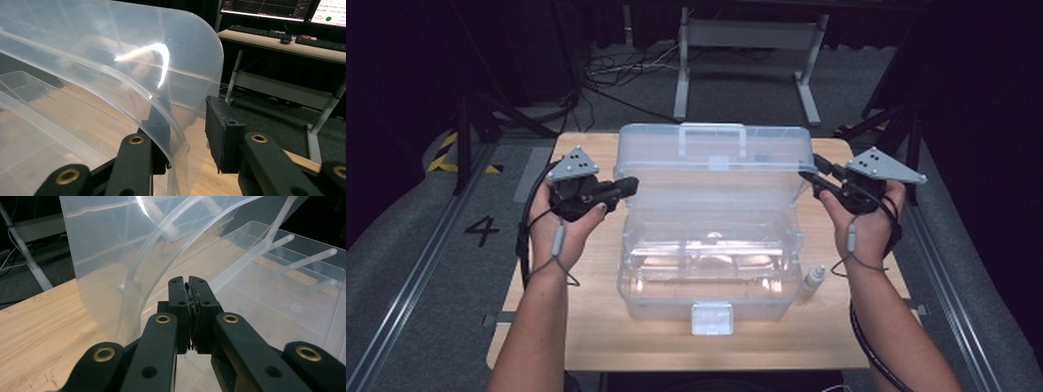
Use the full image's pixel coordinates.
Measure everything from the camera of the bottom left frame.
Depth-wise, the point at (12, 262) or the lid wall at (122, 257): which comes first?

Looks like the lid wall at (122, 257).

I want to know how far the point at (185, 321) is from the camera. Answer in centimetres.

Looks like 8.2 centimetres.

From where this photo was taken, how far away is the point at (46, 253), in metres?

Somewhere near 1.660 metres.

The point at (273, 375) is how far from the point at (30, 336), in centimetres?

About 40.9 centimetres.

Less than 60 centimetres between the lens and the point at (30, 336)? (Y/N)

Y.

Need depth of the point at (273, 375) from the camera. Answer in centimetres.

It's about 5.1 centimetres away.

